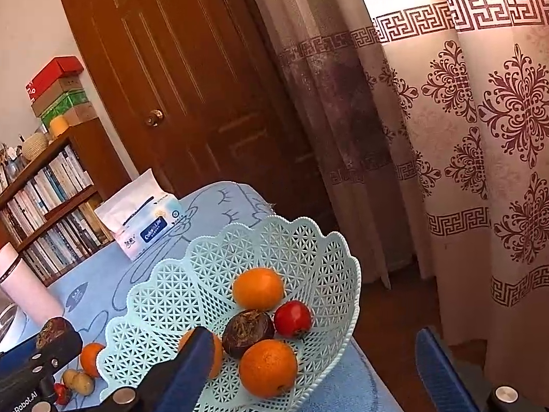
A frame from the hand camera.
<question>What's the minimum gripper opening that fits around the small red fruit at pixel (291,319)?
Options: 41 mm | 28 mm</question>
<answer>28 mm</answer>
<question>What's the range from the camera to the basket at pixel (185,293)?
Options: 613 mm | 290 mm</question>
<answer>290 mm</answer>
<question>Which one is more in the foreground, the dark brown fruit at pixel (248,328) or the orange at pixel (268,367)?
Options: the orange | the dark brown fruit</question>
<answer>the orange</answer>
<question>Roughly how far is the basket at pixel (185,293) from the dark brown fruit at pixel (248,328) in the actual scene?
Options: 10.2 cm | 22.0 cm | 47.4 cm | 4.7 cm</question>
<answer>10.2 cm</answer>
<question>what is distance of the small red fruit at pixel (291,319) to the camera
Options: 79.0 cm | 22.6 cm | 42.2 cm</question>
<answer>22.6 cm</answer>
